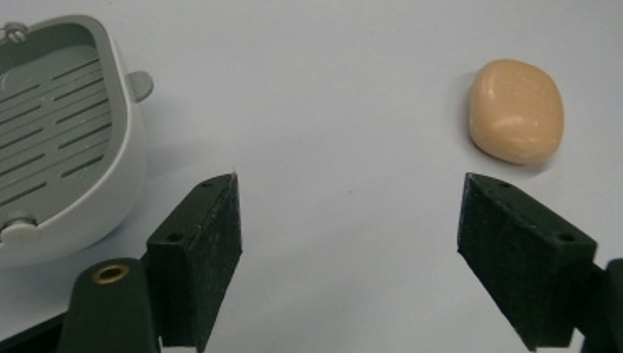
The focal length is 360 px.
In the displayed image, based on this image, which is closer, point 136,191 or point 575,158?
point 136,191

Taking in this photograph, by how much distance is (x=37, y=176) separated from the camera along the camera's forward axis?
146 millimetres

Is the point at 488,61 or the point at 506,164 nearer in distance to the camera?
the point at 506,164

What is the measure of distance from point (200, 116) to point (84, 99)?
2.61 inches

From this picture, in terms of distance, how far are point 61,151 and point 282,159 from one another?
10.4 cm

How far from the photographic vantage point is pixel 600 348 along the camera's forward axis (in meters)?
0.060

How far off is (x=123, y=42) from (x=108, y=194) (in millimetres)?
178

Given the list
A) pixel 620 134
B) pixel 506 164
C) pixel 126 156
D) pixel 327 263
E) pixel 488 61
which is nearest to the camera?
pixel 126 156

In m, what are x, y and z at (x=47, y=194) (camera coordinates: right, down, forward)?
(-0.103, 0.007, 0.140)

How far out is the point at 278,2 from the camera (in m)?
0.314

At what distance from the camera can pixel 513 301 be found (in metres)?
0.078

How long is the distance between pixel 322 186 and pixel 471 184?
108mm

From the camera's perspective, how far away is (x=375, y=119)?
0.767 ft

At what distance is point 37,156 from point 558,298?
0.186 m

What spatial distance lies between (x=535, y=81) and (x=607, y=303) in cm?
21.8

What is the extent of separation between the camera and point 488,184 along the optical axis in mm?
93

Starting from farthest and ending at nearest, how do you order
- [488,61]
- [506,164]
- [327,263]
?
1. [488,61]
2. [506,164]
3. [327,263]

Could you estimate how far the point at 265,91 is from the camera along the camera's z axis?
24.0cm

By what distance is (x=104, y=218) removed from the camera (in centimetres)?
13.2

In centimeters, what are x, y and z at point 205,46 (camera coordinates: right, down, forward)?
(-7.8, -9.6, 26.5)

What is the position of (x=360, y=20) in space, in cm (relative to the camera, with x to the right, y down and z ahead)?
(4.2, -13.3, 30.9)

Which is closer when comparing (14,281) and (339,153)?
(14,281)

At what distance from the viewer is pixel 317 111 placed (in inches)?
9.19
